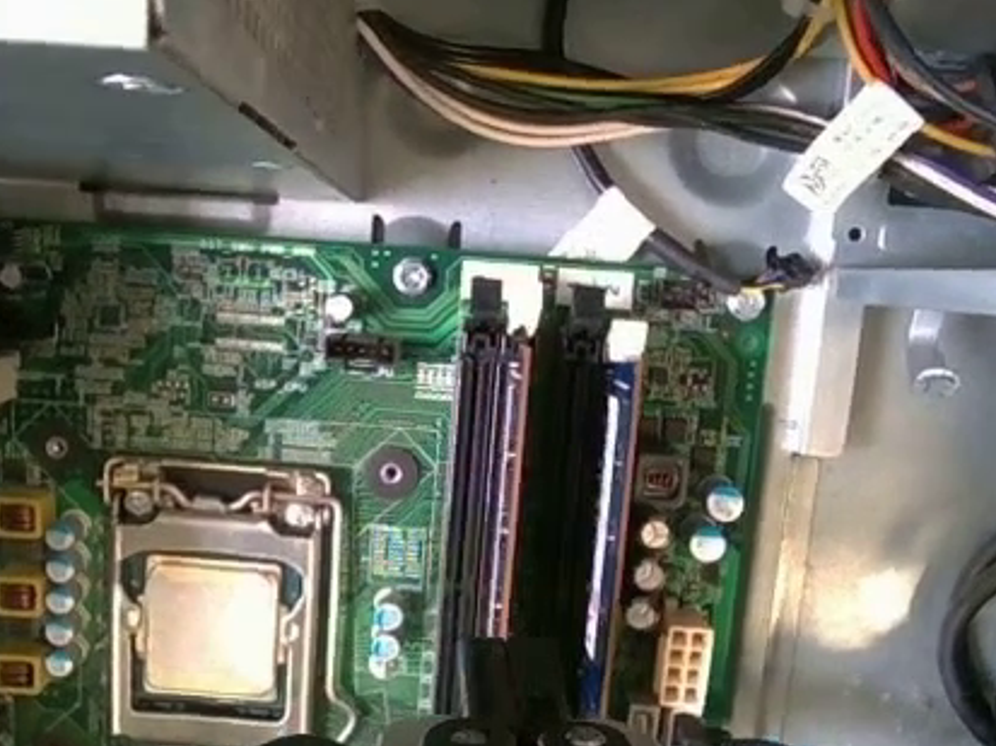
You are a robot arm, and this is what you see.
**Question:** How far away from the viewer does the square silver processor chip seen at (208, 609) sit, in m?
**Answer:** Around 0.212 m.

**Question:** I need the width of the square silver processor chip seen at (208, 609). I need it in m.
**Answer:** Around 0.031 m.

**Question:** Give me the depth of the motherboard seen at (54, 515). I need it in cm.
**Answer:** Around 21.3 cm.

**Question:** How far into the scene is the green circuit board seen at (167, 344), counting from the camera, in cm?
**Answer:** Around 20.9 cm.

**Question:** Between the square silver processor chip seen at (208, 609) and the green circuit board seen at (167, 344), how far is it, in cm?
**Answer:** Around 6.0 cm.

